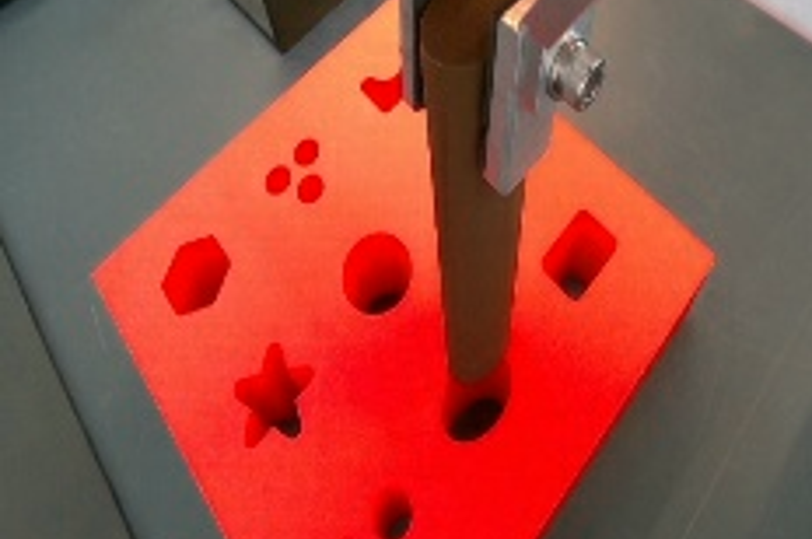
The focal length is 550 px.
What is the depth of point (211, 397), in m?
0.254
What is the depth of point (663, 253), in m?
0.268
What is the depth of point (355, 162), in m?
0.304
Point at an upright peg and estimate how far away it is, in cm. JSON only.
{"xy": [467, 215], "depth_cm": 15.8}
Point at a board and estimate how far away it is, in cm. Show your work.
Pixel: (211, 355)
Opposite edges: (194, 179), (556, 508)
Apparent size = √((556 − 194)² + (508 − 179)²) = 489 px
Actual size ≈ 22.9 cm
Distance from the camera = focal length × actual size / apparent size = 550 × 22.9 / 489 = 25.8 cm
